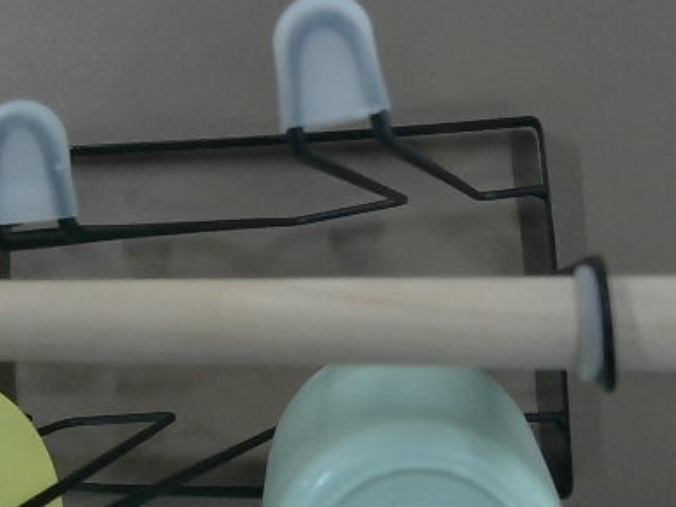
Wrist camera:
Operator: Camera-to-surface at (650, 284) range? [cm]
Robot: around 12.0 cm
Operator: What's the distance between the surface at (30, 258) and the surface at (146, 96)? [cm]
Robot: around 8.2 cm
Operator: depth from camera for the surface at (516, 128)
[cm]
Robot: around 29.6 cm
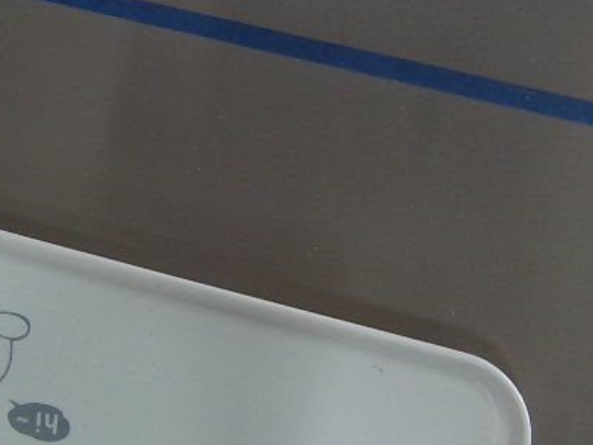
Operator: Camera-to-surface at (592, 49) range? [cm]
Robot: around 31.4 cm
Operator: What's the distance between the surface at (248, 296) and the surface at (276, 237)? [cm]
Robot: around 2.9 cm
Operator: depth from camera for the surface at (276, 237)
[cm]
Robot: around 31.0 cm
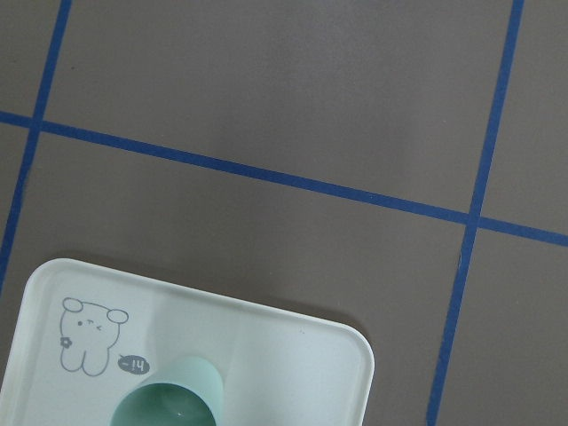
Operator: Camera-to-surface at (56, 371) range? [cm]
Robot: around 36.4 cm
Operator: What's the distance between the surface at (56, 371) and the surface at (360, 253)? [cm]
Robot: around 29.1 cm
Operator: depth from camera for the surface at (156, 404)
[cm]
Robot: around 35.7 cm
